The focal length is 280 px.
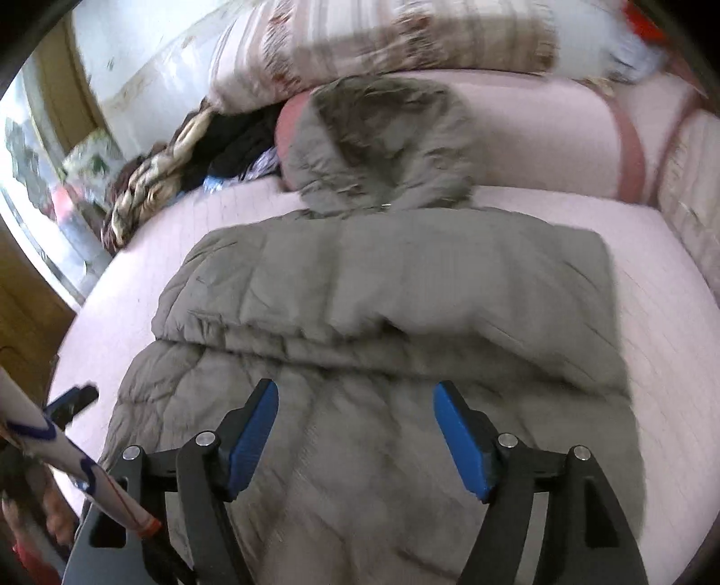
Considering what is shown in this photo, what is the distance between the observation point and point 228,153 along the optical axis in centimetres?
56.5

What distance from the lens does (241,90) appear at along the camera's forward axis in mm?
432

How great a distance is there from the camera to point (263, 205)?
0.50 metres

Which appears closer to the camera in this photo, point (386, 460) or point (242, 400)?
point (386, 460)

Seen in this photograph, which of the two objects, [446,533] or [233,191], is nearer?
[446,533]

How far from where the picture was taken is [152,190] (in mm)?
570

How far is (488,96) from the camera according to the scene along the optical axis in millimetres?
325

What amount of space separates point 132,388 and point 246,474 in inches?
10.78

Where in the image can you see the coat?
[396, 288]

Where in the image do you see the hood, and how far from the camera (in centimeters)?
(383, 140), 37.1 centimeters

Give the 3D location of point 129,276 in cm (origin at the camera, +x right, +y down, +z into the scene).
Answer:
(-50.8, -7.4, 46.5)

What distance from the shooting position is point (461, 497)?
12.7cm

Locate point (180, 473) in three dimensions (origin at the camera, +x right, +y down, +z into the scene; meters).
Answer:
(-0.047, 0.044, 0.053)

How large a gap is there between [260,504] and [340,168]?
371 mm

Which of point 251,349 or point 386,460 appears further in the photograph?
point 251,349

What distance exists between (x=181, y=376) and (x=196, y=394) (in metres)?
0.04

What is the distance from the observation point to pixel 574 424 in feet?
0.44

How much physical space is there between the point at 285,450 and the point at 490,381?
15.5 cm

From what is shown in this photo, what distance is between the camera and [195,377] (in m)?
0.23
